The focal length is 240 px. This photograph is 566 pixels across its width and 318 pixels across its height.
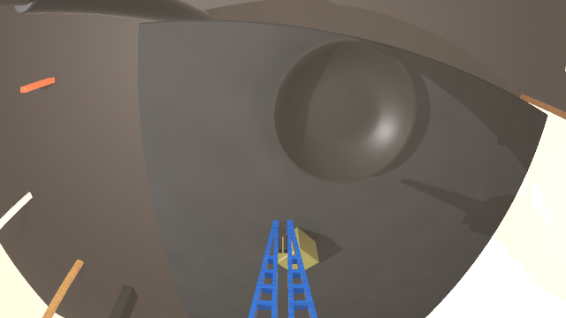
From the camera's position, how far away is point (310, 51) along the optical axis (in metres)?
0.188

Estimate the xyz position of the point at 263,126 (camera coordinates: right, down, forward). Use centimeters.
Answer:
(-2.1, -3.4, 25.3)

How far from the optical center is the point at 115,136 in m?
1.151

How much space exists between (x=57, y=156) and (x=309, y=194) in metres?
1.865

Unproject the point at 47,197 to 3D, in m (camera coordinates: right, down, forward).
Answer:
(-2.024, 0.330, 1.342)

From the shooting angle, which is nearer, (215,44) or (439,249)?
(215,44)

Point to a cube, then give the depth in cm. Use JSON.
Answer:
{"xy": [305, 251], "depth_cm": 28.6}

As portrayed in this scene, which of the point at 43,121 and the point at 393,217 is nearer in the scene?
the point at 393,217

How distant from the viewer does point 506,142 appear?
0.270 meters

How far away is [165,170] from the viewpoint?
273 millimetres

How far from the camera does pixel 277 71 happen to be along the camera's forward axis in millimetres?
228

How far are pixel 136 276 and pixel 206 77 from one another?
2279 millimetres

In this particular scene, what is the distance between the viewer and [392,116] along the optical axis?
0.235 metres

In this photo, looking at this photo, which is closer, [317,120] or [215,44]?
[215,44]

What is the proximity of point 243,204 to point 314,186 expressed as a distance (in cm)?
9.1

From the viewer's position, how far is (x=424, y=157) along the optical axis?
276mm

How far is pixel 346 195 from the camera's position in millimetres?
296

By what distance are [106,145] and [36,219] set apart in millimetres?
1630
